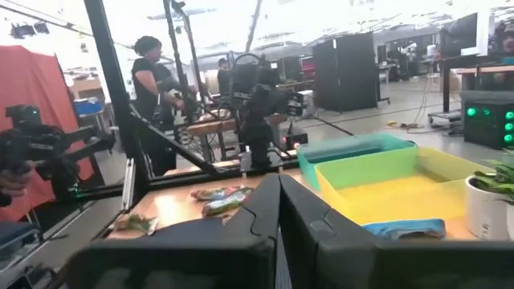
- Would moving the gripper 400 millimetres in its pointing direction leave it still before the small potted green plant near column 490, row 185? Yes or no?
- no
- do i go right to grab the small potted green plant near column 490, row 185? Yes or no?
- yes
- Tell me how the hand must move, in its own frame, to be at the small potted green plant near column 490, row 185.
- right by 297 millimetres / down by 116 millimetres / forward by 200 millimetres
